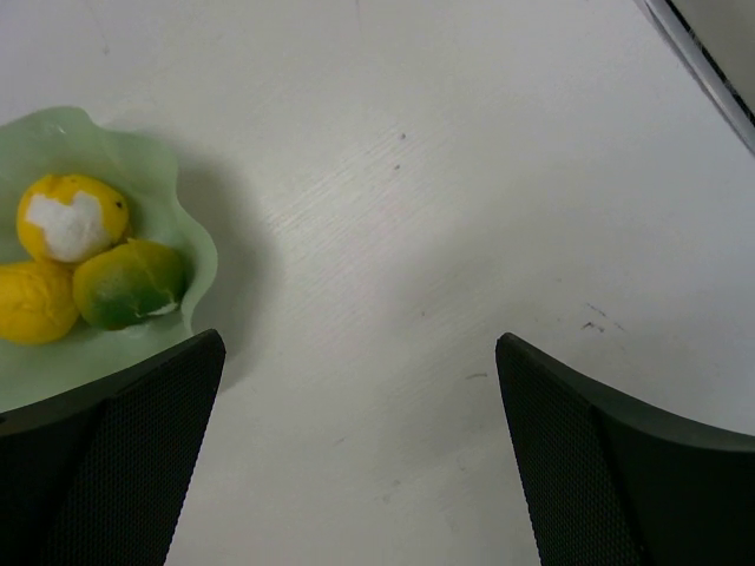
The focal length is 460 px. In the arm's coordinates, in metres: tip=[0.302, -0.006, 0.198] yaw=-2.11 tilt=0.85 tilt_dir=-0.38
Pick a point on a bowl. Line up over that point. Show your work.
Bowl: at (53, 140)
Where the gripper would land: (415, 300)
Gap right in the image ≈ -0.248 m
Gap up in the image ≈ 0.109 m
Image right, in the arm's axes = (cos(yaw), sin(yaw)) = (cos(-2.11), sin(-2.11)) = (-0.513, -0.858)
Image up, in the arm's axes = (-sin(yaw), cos(yaw)) = (0.858, -0.513)
Move = gap right × image right + gap up × image up = -0.248 × (-0.513, -0.858) + 0.109 × (0.858, -0.513) = (0.221, 0.157) m
Target = tip + move = (0.302, -0.006) + (0.221, 0.157) = (0.523, 0.151) m
Length of the move = √(0.221² + 0.157²) = 0.271 m
Lined up before the move (within 0.02 m)? 0.271 ≥ 0.02, so no
